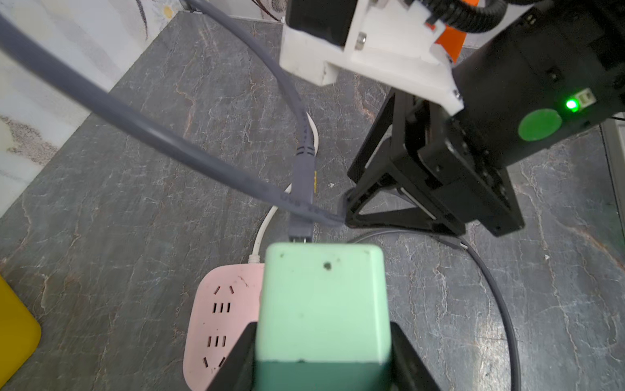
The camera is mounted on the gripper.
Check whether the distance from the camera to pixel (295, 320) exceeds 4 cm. Yes.
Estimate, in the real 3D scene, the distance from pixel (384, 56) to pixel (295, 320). Around 10.7 cm.
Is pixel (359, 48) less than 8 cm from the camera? No.
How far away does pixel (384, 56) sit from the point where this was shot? Around 11.9 cm.
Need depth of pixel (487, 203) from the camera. Around 12.8 cm.
